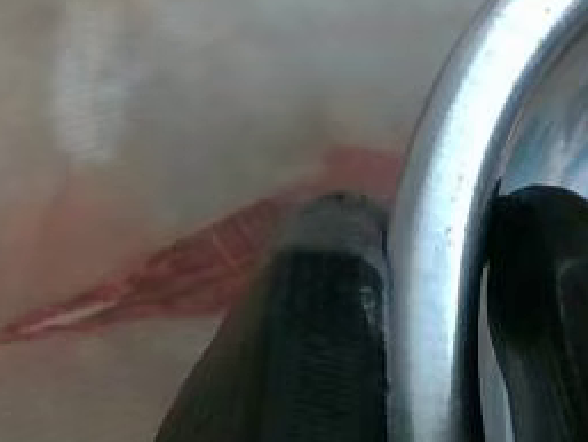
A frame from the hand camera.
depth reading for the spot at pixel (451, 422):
7 centimeters
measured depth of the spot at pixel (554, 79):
10 centimeters
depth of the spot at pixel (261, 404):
6 centimeters
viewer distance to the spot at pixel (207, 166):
14 centimeters
